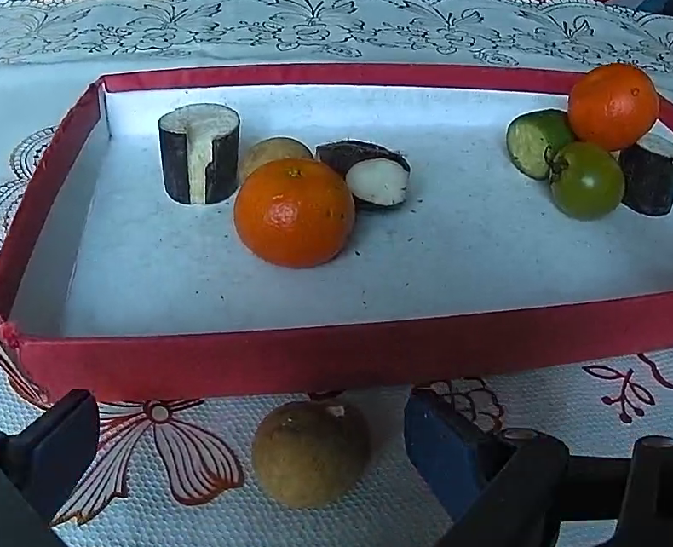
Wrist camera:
closer to camera: the point at (507, 405) or the point at (154, 151)?
(A) the point at (154, 151)
(B) the point at (507, 405)
B
If you measured straight from the point at (195, 89) to the point at (507, 405) with a ruler, what would you get?
(A) 213 mm
(B) 384 mm
A
distance the point at (365, 161) and the point at (144, 438)
(A) 245 mm
(B) 132 mm
B
Range to the point at (223, 492)?
(A) 247 mm
(B) 158 mm
B
I'm checking: the point at (195, 89) further than 700 mm from the camera?
(A) No
(B) Yes
A
I wonder if the point at (52, 329) is further away from the camera than the point at (365, 161).
(A) Yes
(B) No
B
